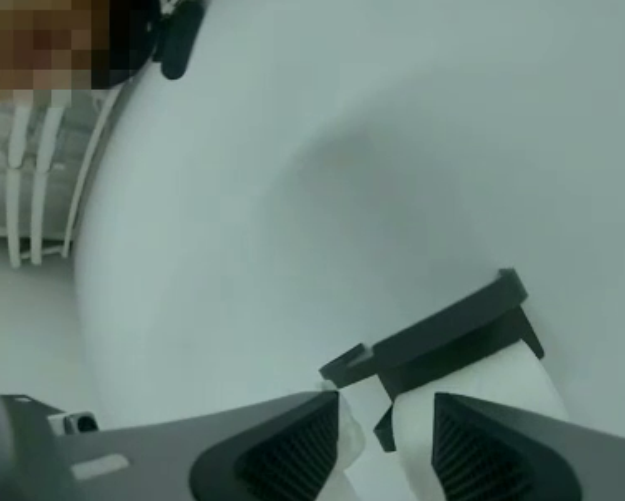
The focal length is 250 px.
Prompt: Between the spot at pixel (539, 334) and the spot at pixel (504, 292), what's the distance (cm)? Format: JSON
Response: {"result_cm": 10.8}

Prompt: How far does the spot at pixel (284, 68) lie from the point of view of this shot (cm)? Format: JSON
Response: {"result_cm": 39.3}

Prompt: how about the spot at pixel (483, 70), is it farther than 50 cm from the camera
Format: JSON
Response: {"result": false}

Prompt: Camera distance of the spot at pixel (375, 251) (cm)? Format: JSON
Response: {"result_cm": 26.2}

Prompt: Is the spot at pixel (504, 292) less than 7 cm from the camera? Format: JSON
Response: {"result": false}

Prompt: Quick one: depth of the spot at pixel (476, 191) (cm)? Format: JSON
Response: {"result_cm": 20.5}

